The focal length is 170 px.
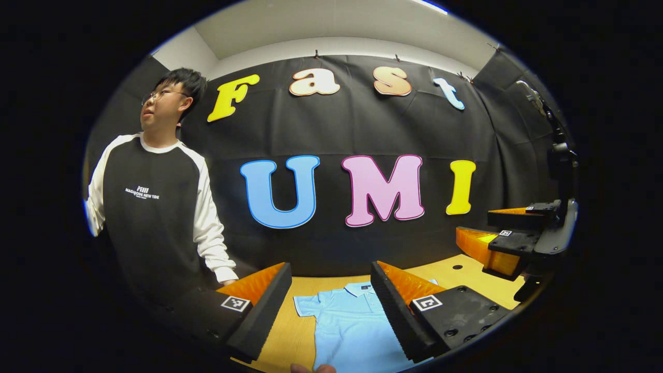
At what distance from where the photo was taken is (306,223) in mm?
646

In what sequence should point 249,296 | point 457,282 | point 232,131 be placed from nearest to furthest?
point 249,296
point 457,282
point 232,131

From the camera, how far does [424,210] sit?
66.3 centimetres

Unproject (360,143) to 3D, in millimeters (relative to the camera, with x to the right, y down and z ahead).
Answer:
(101, -213, 649)

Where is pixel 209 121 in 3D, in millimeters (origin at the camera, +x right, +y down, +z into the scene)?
(-660, -408, 620)

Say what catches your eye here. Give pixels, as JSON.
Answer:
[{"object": "light blue polo shirt", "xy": [348, 324]}, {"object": "wooden table", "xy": [466, 274]}, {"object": "person", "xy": [155, 207]}]

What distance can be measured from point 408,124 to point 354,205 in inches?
19.16

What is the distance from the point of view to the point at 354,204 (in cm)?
64.7

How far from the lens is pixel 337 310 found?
17.60 inches

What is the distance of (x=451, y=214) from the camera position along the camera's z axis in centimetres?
66.5

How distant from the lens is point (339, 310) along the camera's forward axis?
1.466 ft

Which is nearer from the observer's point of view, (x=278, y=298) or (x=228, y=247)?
(x=278, y=298)

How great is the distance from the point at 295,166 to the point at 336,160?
0.524 feet

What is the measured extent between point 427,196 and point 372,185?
0.266 m

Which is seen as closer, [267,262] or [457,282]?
[457,282]

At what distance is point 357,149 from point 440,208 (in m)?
0.490

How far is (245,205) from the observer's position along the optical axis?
0.626 m

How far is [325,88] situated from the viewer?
69.3cm
